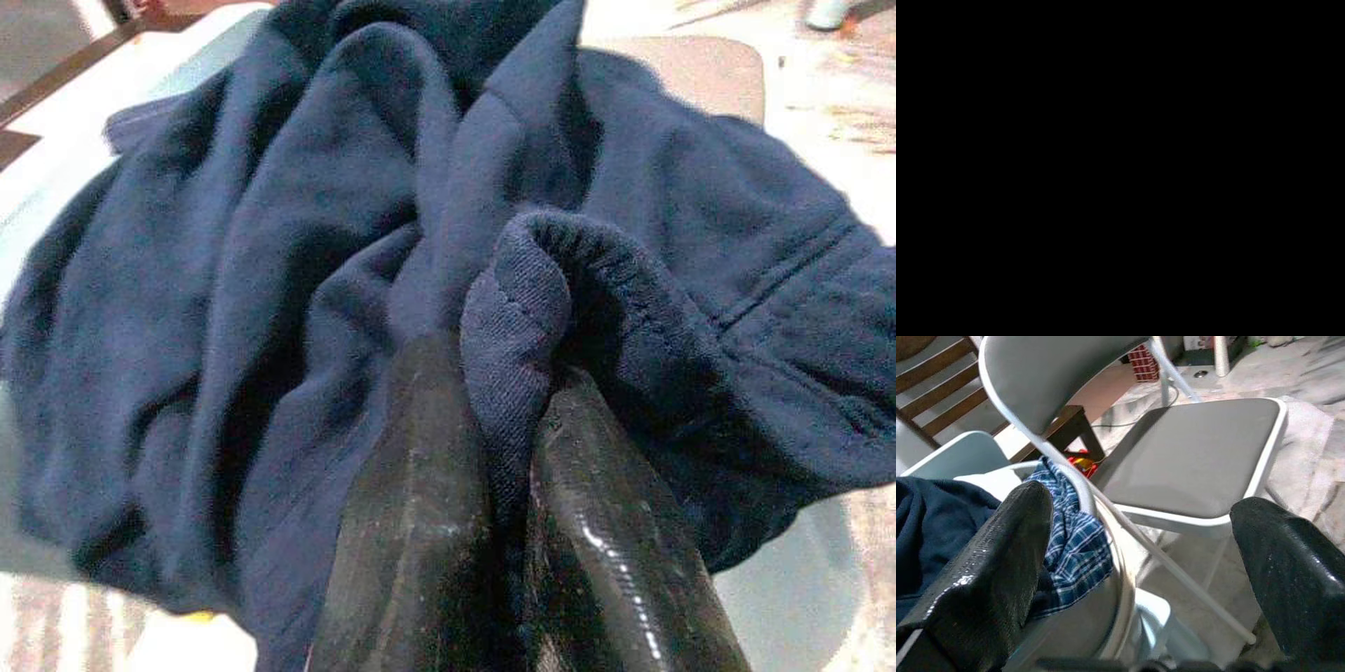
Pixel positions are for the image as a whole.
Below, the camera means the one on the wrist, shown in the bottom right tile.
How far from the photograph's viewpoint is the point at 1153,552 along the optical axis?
21.83 inches

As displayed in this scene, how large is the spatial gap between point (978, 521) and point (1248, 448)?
0.475 m

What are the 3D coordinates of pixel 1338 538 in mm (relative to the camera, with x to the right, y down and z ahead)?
(596, 99, 772)

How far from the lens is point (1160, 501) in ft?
1.678

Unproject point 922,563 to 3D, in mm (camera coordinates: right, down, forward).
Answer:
(-146, 46, 208)

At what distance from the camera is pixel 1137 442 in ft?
2.260

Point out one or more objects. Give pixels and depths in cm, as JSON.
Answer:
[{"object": "plaid cloth", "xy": [1071, 539], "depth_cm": 25.0}]

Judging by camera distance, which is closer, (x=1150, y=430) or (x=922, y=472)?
(x=922, y=472)

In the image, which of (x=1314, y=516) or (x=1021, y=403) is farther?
(x=1314, y=516)

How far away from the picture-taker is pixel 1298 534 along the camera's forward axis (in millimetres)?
70

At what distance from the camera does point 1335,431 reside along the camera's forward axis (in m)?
1.016

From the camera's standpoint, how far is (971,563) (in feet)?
0.198

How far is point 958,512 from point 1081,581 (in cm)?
12.4

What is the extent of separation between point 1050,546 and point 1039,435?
0.290m

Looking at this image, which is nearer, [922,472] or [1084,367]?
[922,472]

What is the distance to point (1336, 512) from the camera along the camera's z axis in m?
0.821

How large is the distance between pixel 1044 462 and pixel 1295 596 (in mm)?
338

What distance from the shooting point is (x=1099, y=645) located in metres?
0.315
